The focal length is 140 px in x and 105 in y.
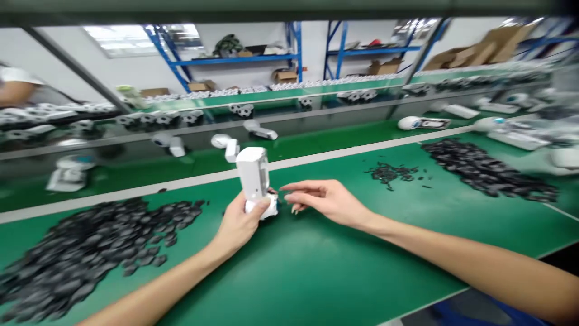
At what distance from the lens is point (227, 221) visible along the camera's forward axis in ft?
0.71

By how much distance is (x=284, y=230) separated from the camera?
0.848 feet

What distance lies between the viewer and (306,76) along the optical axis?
2.57 metres

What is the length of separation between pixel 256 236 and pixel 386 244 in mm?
217

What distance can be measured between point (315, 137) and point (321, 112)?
1.448 ft

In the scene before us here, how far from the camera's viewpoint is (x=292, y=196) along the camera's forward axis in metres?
0.22

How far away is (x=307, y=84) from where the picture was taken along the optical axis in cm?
218.5

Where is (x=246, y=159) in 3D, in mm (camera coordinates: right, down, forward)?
(-55, -2, 163)

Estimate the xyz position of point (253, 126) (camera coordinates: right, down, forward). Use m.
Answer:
(-0.155, -0.170, 0.536)

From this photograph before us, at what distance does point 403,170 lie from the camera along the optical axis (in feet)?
1.21

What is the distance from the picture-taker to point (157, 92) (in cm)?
207.9

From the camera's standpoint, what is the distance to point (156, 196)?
0.34 meters

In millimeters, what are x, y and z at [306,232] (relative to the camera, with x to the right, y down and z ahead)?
(23, 172, 252)

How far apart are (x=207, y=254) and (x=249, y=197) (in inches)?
4.36

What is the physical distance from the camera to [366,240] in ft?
0.76
